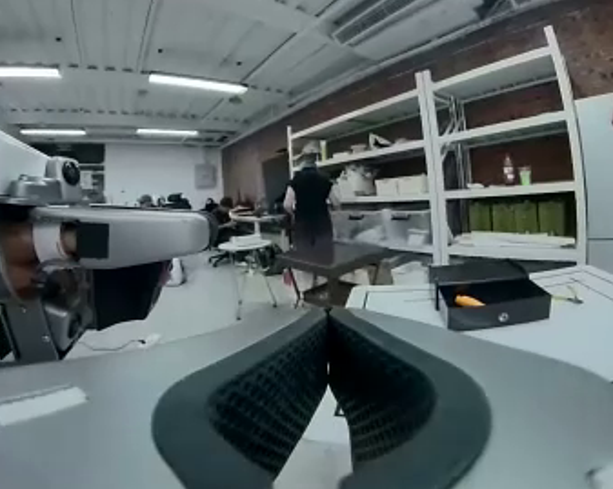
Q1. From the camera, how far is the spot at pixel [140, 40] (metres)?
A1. approx. 2.3 m

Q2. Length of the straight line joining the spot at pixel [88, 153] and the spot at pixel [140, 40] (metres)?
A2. approx. 3.9 m

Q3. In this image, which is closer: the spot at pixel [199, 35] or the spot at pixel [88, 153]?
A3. the spot at pixel [199, 35]

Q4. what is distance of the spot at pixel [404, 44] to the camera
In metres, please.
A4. approx. 2.2 m

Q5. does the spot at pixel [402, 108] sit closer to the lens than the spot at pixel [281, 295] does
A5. yes

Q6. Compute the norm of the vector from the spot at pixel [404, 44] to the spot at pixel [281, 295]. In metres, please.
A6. approx. 3.1 m

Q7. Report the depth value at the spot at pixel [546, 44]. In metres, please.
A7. approx. 1.4 m

